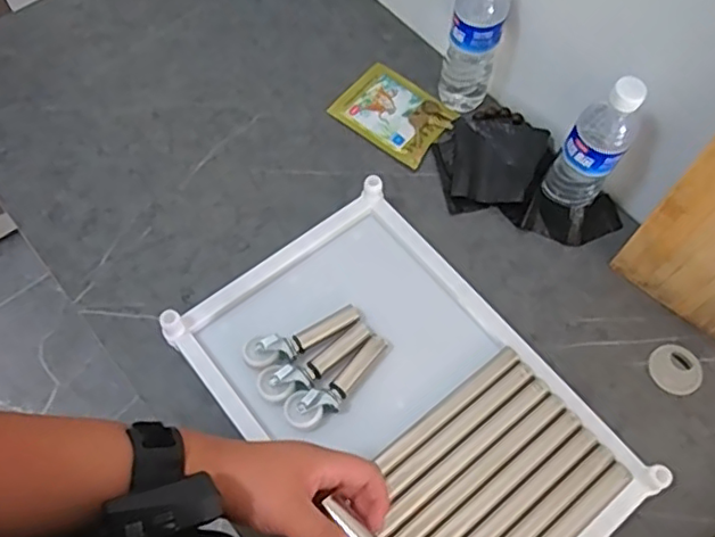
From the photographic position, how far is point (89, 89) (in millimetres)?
875

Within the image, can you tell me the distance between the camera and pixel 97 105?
0.861 meters

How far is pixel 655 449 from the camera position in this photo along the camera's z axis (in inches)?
27.07

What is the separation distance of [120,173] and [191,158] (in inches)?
3.55

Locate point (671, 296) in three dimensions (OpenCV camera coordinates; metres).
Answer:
(0.359, 0.032, 0.745)

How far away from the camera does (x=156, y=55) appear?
0.905m

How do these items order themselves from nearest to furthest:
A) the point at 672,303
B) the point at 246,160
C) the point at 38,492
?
the point at 38,492 < the point at 672,303 < the point at 246,160

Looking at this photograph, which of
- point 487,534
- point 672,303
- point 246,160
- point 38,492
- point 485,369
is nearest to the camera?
point 38,492

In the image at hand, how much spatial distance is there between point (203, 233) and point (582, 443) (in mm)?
487

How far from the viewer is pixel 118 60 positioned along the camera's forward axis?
898 millimetres

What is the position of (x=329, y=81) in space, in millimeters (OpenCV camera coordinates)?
(-39, -259, 898)

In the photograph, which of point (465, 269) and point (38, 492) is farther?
point (465, 269)

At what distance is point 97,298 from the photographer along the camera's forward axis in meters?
0.741

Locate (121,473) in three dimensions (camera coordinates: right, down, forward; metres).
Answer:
(-0.157, 0.137, 0.433)

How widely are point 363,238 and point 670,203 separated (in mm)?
326

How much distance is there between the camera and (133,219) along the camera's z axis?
2.577 ft

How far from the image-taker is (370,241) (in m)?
0.755

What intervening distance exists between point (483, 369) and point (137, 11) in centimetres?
69.7

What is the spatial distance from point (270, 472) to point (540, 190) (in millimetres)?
491

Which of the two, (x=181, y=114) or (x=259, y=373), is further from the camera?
(x=181, y=114)

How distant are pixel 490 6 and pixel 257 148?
0.336 m

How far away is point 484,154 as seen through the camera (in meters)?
0.828

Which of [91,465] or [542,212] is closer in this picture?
[91,465]
